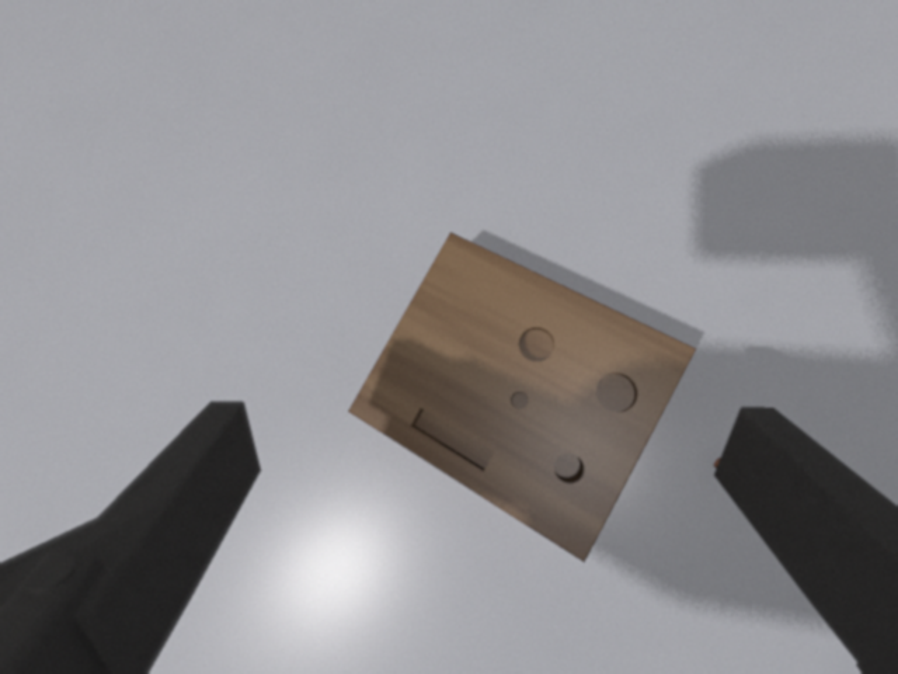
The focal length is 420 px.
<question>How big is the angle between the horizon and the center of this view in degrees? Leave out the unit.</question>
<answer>76</answer>
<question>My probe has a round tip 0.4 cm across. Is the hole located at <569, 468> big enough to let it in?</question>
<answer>Yes.</answer>
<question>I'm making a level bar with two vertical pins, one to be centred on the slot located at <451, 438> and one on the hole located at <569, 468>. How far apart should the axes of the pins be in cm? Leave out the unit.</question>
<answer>3.5</answer>
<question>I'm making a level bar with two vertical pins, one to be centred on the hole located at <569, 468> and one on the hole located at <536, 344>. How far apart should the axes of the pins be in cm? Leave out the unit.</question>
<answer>3.7</answer>
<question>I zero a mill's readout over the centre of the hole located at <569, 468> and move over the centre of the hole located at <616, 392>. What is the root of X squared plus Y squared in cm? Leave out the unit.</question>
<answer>2.6</answer>
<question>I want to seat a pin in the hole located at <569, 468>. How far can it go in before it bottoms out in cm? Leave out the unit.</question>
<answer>1.2</answer>
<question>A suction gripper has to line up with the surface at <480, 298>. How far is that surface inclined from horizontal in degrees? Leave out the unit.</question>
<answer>0</answer>
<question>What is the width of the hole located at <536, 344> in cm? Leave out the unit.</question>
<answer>1.1</answer>
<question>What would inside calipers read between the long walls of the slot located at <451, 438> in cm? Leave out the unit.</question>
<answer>0.7</answer>
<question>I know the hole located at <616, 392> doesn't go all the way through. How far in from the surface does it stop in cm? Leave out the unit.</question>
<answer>0.4</answer>
